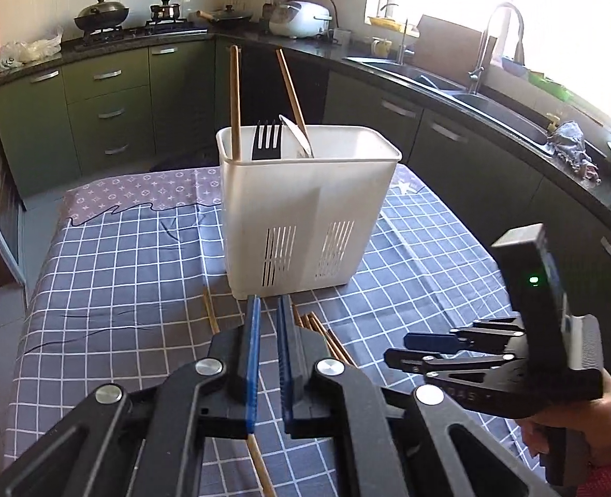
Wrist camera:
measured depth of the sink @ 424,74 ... 1.125 meters.
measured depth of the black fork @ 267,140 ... 0.255 meters.
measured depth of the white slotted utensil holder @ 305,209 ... 0.248 meters.
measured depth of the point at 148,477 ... 0.042 meters.
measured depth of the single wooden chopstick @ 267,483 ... 0.189 meters.
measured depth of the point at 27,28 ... 0.951 meters.
